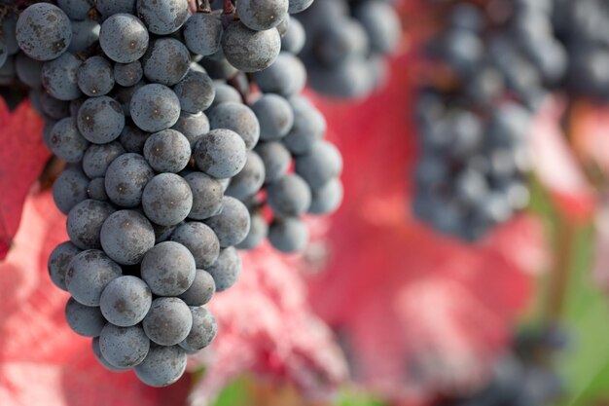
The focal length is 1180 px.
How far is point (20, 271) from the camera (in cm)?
35.5
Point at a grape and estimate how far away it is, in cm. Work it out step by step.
Pixel: (304, 126)
Edge pixels: (301, 154), (307, 100)
Span in the image = √((307 - 301)² + (154 - 100)²) = 54 px
Physical span ≈ 1.5 cm
Depth = focal length × physical span / span in the image = 1180 × 1.5 / 54 = 32.8 cm
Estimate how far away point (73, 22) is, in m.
0.30
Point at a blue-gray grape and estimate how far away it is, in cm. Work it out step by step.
Pixel: (90, 276)
Edge pixels: (74, 298), (105, 254)
Span in the image = √((105 - 74)² + (298 - 254)²) = 54 px
Physical span ≈ 1.3 cm
Depth = focal length × physical span / span in the image = 1180 × 1.3 / 54 = 28.4 cm
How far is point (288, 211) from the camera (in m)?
0.34
